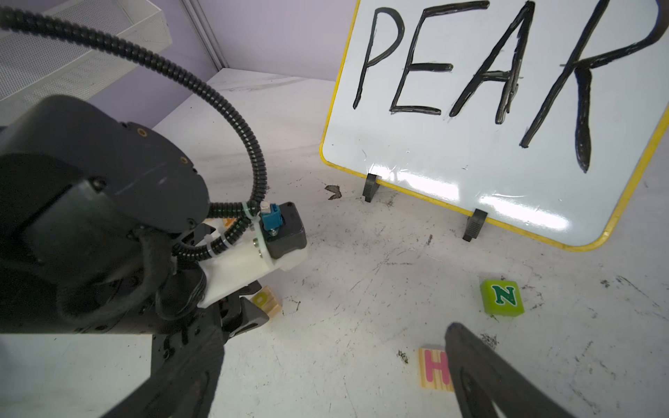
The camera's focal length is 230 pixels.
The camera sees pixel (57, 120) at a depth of 84 millimeters.
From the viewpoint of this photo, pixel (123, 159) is 99 millimeters away.
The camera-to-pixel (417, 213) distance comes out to 329 millimeters.
